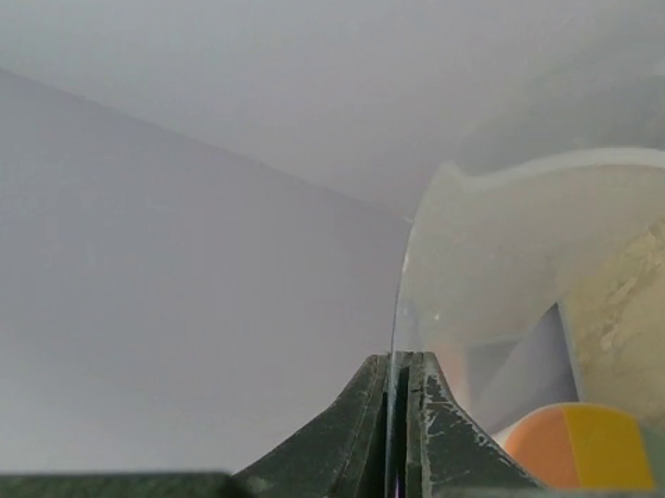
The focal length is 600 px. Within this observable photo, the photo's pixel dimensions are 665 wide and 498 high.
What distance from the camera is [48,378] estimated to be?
450 mm

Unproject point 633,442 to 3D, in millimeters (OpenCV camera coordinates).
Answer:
(245, 159, 453)

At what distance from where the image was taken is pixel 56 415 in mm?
439

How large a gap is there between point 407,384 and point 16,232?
1.496 ft

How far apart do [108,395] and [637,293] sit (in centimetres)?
52.1

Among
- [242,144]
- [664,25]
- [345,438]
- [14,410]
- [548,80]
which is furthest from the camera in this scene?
[242,144]

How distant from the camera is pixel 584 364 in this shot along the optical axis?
2.161ft

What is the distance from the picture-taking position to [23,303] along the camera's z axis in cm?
46.9

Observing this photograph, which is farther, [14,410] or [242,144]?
[242,144]

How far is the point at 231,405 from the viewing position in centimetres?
49.7

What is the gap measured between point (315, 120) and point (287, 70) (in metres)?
0.06

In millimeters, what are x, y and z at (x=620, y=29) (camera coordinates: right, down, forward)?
(245, -188, 481)

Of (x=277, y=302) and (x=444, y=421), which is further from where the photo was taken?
(x=277, y=302)

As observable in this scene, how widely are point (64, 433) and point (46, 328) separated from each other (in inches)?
3.05

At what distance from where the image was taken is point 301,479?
7.3cm

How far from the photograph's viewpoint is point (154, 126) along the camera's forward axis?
608 mm

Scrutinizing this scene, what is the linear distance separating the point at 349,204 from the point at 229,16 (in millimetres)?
242

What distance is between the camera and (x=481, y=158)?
615 millimetres

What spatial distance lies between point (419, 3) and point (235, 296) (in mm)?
292

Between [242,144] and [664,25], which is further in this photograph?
[242,144]

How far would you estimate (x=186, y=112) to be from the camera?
0.59 m

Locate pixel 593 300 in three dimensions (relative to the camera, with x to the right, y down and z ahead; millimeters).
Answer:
(309, 61, 674)

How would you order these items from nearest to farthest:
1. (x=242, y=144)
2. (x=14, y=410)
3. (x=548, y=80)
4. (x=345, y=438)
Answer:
(x=345, y=438), (x=14, y=410), (x=548, y=80), (x=242, y=144)
